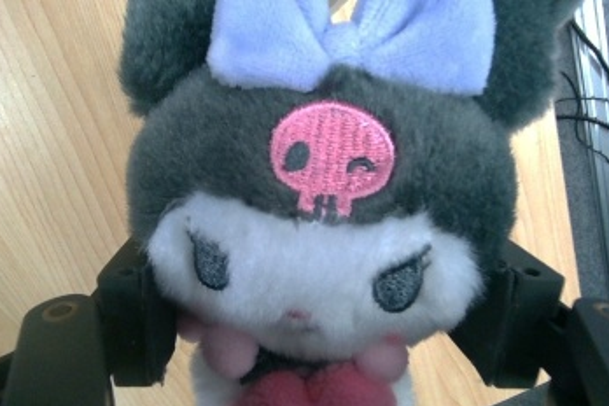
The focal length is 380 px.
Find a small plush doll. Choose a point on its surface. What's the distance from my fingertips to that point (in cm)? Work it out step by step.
Where the fingertips would meet: at (304, 231), depth ≈ 11.2 cm
Small plush doll: at (322, 189), depth ≈ 5.9 cm
Forward = object depth − fingertip depth = 5.9 − 11.2 = -5.3 cm
Right of the fingertips ≈ -0.1 cm
Down from the fingertips ≈ -1.0 cm
Total distance = √(forward² + right² + down²) = √((-5.3)² + (-0.1)² + (-1.0)²) = 5.4 cm
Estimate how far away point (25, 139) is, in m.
0.272
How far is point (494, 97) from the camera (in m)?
0.060
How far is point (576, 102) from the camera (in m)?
1.019
